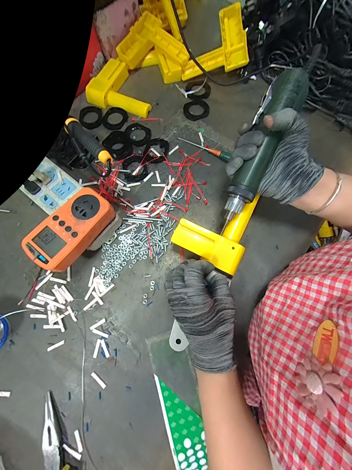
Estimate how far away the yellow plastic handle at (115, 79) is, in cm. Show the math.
Edges: (98, 73), (146, 117)
Actual span ≈ 14.9 cm
Span in the image = √((146 − 98)² + (117 − 73)²) = 65 px
Focal length ≈ 180 px
Distance = focal length × actual span ÷ span in the image = 180 × 14.9 ÷ 65 = 41.3 cm
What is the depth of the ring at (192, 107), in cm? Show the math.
Edges: (183, 110), (209, 110)
Actual span ≈ 6.0 cm
Span in the image = 209 − 183 = 26 px
Distance = focal length × actual span ÷ span in the image = 180 × 6.0 ÷ 26 = 41.5 cm
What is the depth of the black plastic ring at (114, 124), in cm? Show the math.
Edges: (102, 118), (128, 118)
Actual span ≈ 5.8 cm
Span in the image = 128 − 102 = 26 px
Distance = focal length × actual span ÷ span in the image = 180 × 5.8 ÷ 26 = 40.2 cm
